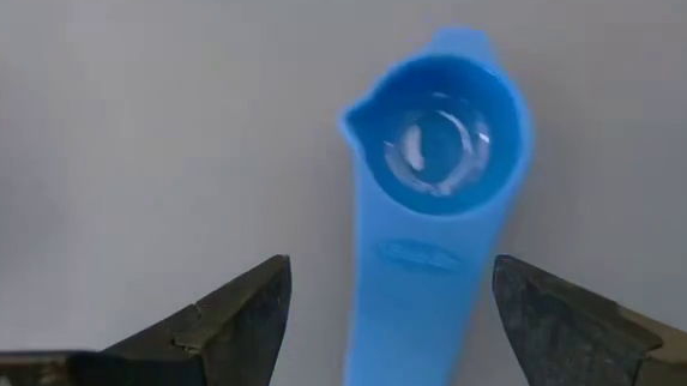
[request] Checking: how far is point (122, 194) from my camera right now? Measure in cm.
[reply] 16.9 centimetres or so.
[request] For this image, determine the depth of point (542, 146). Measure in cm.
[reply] 16.2 centimetres from the camera.
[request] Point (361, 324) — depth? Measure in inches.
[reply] It's roughly 5.9 inches from the lens.
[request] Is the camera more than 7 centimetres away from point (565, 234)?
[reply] Yes.
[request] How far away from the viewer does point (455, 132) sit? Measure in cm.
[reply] Maybe 14.1 centimetres.
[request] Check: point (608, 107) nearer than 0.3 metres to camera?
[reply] Yes.
